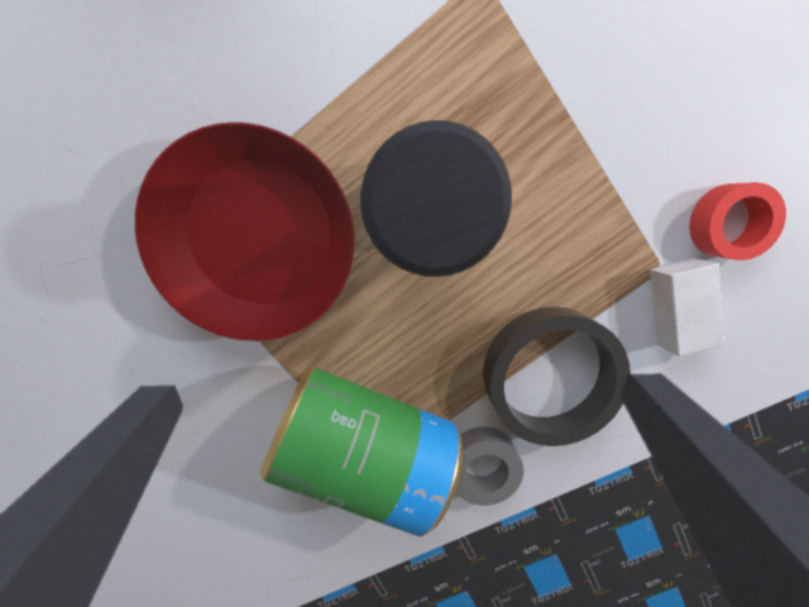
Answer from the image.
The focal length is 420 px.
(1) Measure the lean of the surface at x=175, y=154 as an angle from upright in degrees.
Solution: 27°.
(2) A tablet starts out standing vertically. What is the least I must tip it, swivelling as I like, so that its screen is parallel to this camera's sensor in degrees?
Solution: 76°.
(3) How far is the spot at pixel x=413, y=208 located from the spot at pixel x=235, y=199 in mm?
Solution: 167 millimeters.
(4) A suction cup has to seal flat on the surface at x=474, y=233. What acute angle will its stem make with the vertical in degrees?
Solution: 0°.
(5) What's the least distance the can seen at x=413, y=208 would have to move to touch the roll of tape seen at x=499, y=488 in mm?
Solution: 145 millimeters.
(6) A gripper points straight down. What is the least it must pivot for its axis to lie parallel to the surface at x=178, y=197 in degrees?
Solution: 37°.
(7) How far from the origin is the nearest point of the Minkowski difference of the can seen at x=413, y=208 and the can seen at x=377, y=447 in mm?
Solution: 94 millimeters.
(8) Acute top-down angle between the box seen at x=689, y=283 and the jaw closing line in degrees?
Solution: 77°.
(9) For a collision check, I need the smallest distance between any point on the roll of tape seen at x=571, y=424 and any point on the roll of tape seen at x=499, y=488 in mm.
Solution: 11 millimeters.
